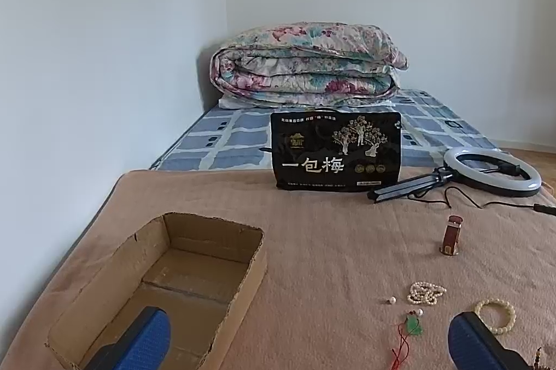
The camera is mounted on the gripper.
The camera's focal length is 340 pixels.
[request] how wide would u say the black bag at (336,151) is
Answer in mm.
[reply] Looks like 147mm.
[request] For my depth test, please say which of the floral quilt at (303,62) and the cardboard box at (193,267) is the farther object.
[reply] The floral quilt, by depth.
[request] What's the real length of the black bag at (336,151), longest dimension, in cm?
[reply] It comes to about 23.4cm.
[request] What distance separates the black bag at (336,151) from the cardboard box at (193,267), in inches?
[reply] approx 12.7in
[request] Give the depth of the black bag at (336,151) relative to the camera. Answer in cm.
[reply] Close to 59.9cm.
